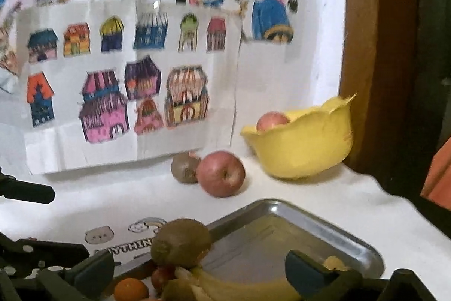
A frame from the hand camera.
**A scanner reads this picture one horizontal line at a time, beginning with the bottom line. Which of the kiwi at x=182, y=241 or the red apple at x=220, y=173 does it reach first?
A. the red apple
B. the kiwi**
B.

**Suppose you tipped the photo onto its side so its top edge faced right. Which of the kiwi or the red apple would sit nearer the right edge?
A. the kiwi
B. the red apple**
B.

